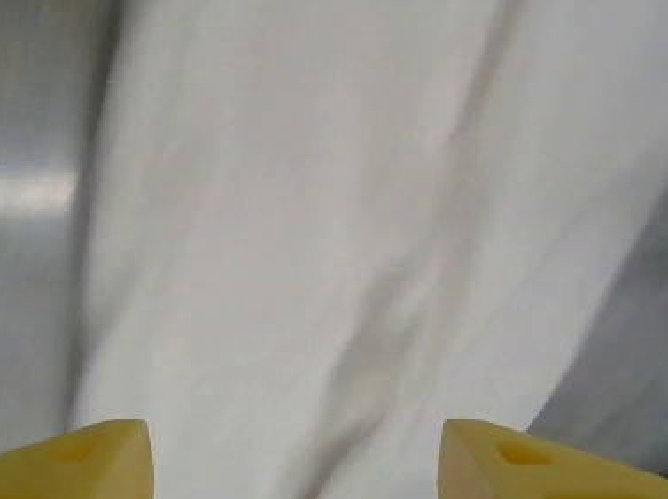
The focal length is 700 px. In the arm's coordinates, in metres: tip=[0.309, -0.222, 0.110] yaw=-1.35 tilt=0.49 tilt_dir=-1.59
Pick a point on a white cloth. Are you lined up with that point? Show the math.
White cloth: pixel (447, 9)
Going straight down, the gripper lands at: (107, 155)
Gap right in the image ≈ 0.096 m
Gap up in the image ≈ 0.021 m
Image right, in the arm's axes = (cos(yaw), sin(yaw)) = (cos(-1.35), sin(-1.35)) = (0.219, -0.976)
Image up, in the arm's axes = (-sin(yaw), cos(yaw)) = (0.976, 0.219)
Move = gap right × image right + gap up × image up = 0.096 × (0.219, -0.976) + 0.021 × (0.976, 0.219) = (0.042, -0.089) m
New position = tip + move = (0.309, -0.222) + (0.042, -0.089) = (0.351, -0.311) m
Distance to move = √(0.042² + (-0.089)²) = 0.098 m
Lined up (within 0.02 m)? 0.098 ≥ 0.02, so no
